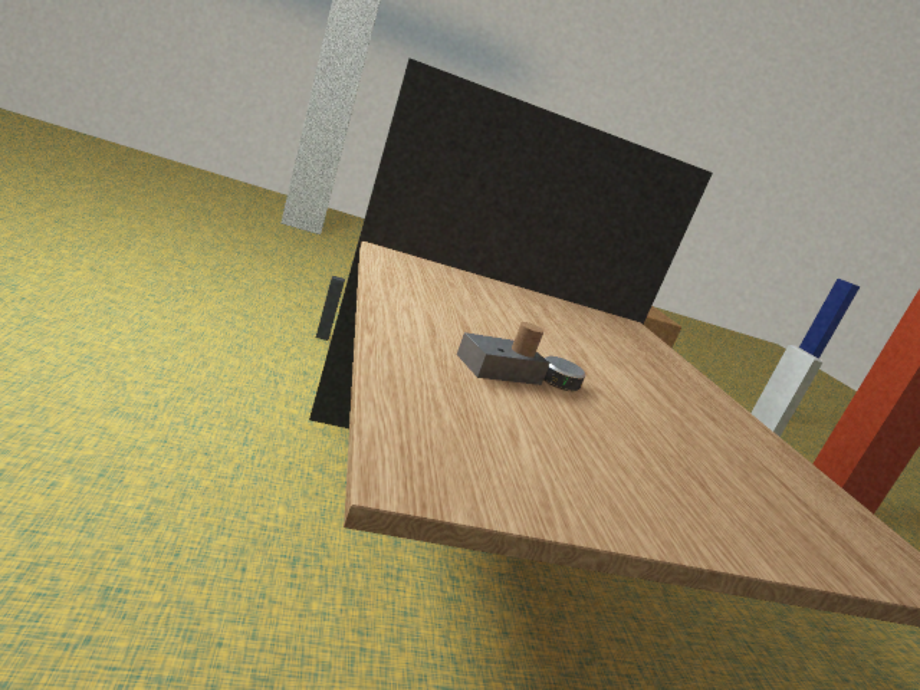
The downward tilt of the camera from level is 19°.
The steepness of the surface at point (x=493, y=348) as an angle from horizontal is 1°.
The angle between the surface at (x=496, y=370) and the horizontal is 90°.
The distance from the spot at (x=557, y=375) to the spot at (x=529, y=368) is 7 cm.
